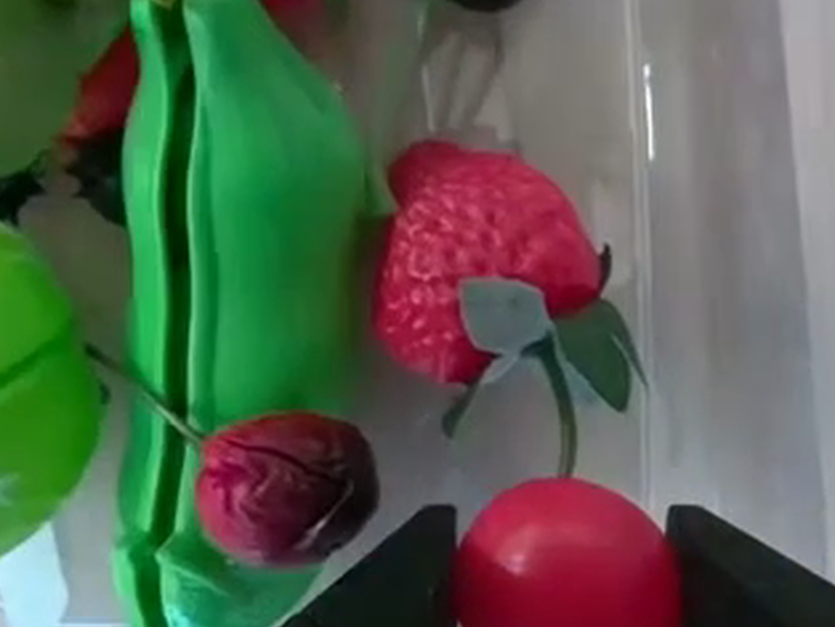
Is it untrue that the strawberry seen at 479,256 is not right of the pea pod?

Yes

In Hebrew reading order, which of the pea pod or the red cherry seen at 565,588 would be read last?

The pea pod

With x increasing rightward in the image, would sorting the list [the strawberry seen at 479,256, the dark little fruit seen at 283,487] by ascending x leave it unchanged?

No

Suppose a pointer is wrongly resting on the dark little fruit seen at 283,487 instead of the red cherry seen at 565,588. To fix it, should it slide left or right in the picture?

Right

